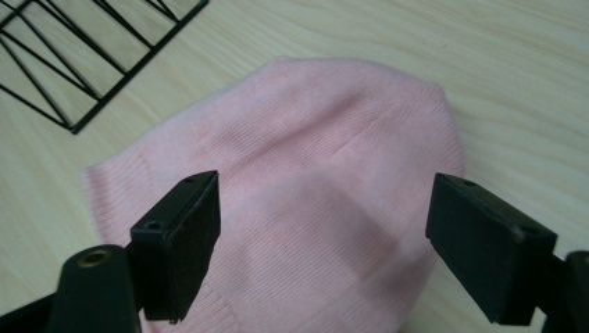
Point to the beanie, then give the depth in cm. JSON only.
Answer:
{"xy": [306, 188], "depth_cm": 16.7}

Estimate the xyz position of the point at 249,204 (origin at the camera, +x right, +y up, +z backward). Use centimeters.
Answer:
(-2.5, -2.2, -17.2)

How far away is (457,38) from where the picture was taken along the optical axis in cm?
20.0

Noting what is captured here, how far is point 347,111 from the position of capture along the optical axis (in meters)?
0.169

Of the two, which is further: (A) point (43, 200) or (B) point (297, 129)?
(A) point (43, 200)

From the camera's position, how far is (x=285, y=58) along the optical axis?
0.591ft

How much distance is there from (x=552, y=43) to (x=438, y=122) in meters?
0.102

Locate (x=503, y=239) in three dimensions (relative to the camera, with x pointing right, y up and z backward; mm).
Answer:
(47, -16, -67)

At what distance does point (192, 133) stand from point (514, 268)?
0.549 feet

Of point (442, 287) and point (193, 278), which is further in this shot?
point (442, 287)

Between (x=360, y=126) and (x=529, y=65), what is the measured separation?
116mm

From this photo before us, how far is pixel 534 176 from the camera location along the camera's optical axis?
0.537 ft

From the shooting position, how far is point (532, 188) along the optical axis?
0.162m

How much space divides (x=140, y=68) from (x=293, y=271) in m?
0.212

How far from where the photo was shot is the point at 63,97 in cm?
26.5

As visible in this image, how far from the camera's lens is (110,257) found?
2.45 inches

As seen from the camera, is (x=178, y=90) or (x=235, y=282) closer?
(x=235, y=282)

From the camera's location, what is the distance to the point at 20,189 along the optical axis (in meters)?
0.242
